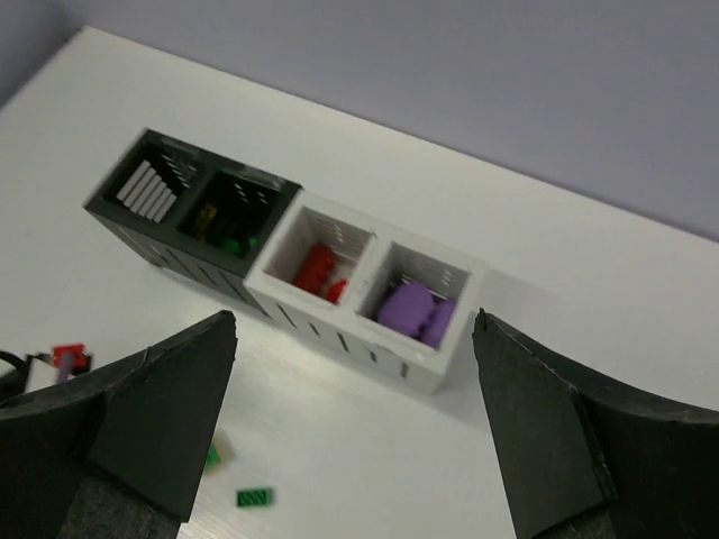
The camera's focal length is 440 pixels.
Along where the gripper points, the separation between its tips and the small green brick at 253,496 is 0.02m.
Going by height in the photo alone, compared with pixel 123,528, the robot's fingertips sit higher.
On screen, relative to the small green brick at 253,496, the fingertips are higher.
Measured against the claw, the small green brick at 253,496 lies left.
